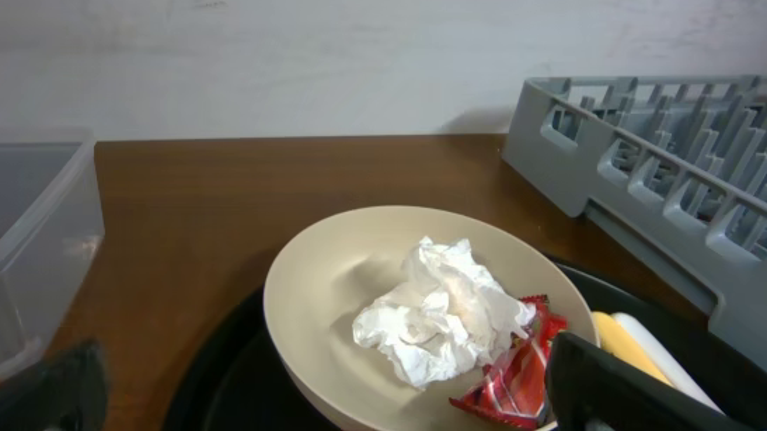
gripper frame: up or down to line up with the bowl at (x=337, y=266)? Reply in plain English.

In the gripper's frame, the vertical direction toward the bowl at (x=337, y=266) is down.

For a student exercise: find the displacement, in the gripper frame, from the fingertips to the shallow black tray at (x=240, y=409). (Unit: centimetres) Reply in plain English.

5.2 centimeters left, 15.3 centimeters down and 11.2 centimeters forward to reach the shallow black tray.

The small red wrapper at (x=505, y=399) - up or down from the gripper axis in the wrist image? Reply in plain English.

Down, in the camera frame.

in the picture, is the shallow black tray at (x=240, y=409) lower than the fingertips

Yes.

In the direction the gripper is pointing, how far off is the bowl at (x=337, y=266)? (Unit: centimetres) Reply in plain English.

Close to 21.6 centimeters.

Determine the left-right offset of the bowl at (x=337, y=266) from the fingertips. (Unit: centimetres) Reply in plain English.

Around 0.4 centimeters right.

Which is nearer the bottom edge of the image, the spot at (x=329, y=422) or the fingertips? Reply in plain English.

The spot at (x=329, y=422) is nearer the bottom of the image than the fingertips.

